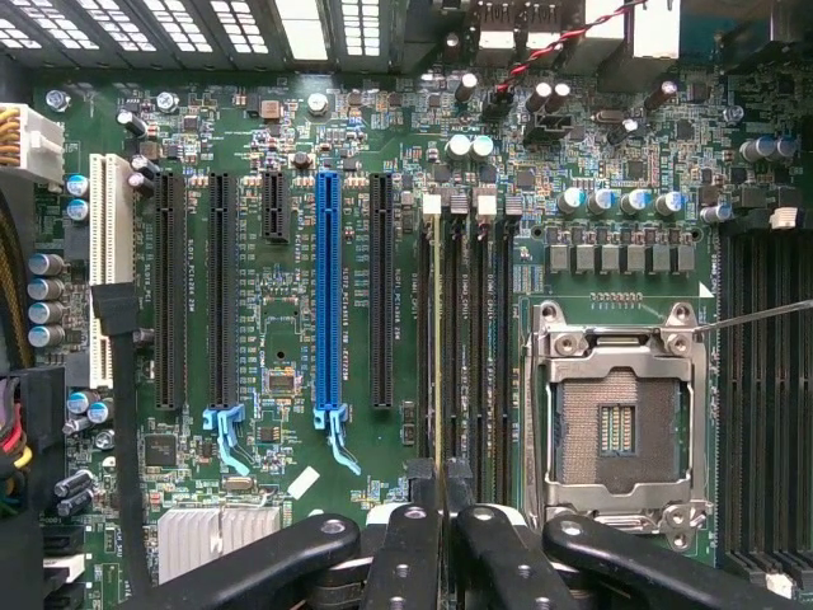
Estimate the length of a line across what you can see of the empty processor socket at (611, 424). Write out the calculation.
Real span ≈ 6.7 cm
Opposite edges: (545, 426), (704, 422)
Apparent span = √((704 − 545)² + (426 − 422)²) = 159 px
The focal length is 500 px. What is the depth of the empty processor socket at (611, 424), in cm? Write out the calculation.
Depth = focal length × real span / apparent span = 500 × 6.7 / 159 = 21.1 cm
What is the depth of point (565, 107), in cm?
20.2
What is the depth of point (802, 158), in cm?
20.8
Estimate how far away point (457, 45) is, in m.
0.19
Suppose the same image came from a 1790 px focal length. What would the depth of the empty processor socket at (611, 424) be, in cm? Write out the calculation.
Depth = focal length × real span / apparent span = 1790 × 6.7 / 159 = 75.4 cm
